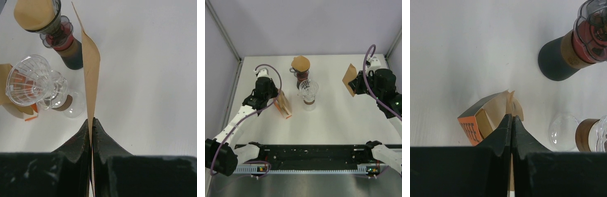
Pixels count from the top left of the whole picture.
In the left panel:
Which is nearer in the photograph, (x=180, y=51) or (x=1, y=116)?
(x=180, y=51)

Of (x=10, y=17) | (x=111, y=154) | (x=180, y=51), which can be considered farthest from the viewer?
(x=10, y=17)

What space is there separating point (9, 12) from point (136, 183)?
0.909 meters

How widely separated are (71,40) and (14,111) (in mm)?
287

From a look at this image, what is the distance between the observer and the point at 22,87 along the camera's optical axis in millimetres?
342

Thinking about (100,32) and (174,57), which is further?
(100,32)

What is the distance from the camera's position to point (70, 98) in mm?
408

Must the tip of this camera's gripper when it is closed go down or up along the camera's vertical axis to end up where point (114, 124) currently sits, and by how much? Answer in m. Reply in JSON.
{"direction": "down", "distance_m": 0.052}

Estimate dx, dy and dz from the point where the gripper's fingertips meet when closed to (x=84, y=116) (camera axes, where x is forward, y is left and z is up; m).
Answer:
(0.337, 0.037, -0.031)

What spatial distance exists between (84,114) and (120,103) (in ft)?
0.370

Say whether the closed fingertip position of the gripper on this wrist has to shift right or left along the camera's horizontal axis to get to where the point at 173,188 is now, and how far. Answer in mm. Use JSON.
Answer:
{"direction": "right", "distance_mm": 20}

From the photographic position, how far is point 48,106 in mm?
369

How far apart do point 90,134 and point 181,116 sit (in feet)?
1.237

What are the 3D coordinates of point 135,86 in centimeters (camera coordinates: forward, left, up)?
(46.5, -10.7, 3.5)

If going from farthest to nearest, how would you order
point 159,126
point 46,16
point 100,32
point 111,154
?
point 100,32 > point 159,126 > point 46,16 > point 111,154

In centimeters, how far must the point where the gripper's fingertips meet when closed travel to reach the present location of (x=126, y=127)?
31.0

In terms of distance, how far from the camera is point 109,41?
530 millimetres

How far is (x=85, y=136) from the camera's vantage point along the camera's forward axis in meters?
0.099

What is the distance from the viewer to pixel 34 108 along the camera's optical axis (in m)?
0.529

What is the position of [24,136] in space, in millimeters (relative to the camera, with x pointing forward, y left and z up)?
(527, 246, -127)

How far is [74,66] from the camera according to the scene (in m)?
0.522

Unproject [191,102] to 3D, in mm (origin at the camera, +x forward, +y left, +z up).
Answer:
(412, -237, -11)

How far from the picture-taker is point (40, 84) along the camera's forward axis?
36.1 centimetres

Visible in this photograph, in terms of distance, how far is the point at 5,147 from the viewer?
53.7 centimetres

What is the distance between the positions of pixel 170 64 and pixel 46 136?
43.0 centimetres

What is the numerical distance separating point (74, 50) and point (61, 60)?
4.69 inches

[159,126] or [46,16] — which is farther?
[159,126]
